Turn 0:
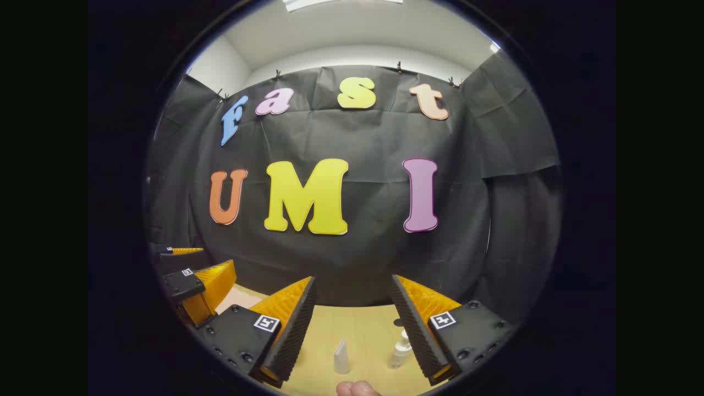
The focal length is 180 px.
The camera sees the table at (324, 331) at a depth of 19.6in.
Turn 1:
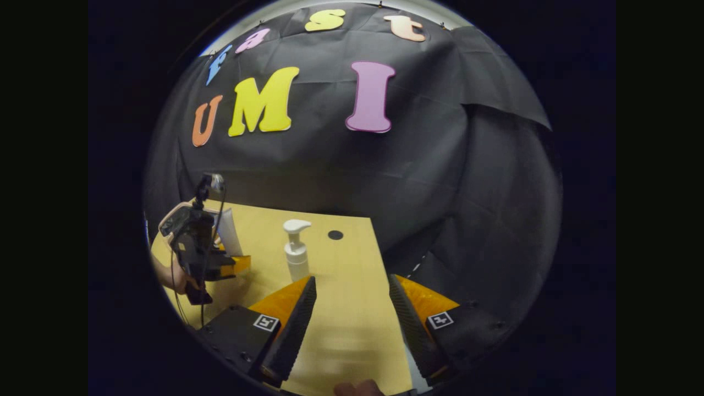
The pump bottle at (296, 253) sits 13.9in from the camera.
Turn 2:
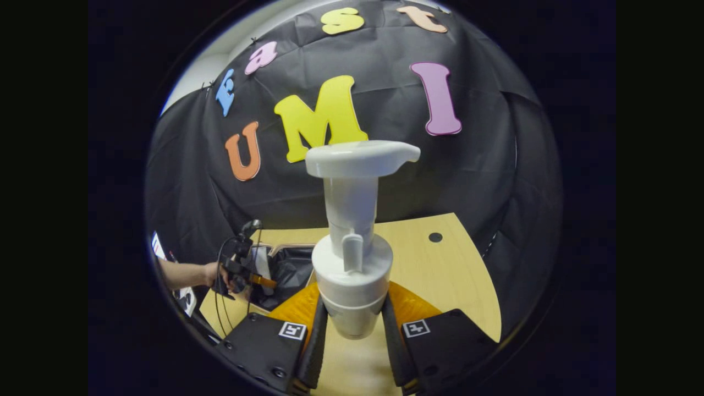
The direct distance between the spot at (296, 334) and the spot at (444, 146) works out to 28.7in.
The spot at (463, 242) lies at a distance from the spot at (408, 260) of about 8.9in.
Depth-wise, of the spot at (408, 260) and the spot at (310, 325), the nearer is the spot at (310, 325).
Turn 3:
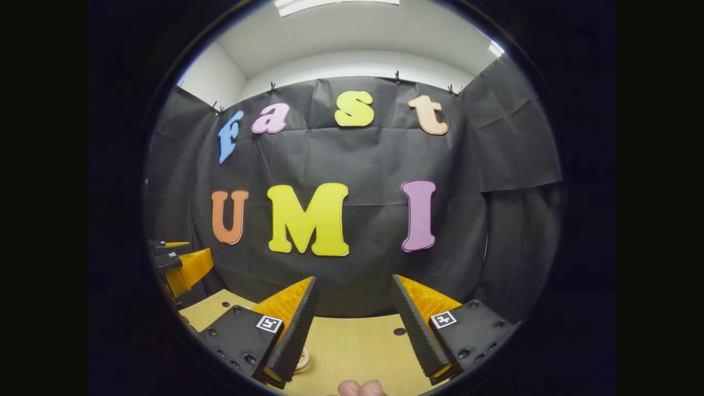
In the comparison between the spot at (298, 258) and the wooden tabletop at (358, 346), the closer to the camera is the wooden tabletop at (358, 346).
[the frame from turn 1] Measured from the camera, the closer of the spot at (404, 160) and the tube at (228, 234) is the tube at (228, 234).
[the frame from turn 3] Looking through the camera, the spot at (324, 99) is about 27.9in away.
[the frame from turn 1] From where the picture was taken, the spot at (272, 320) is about 2.6in away.
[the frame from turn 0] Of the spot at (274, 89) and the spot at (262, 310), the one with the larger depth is the spot at (274, 89).
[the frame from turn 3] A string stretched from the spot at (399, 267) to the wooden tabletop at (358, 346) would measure 16.2in.
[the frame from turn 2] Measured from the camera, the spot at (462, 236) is 23.1in away.
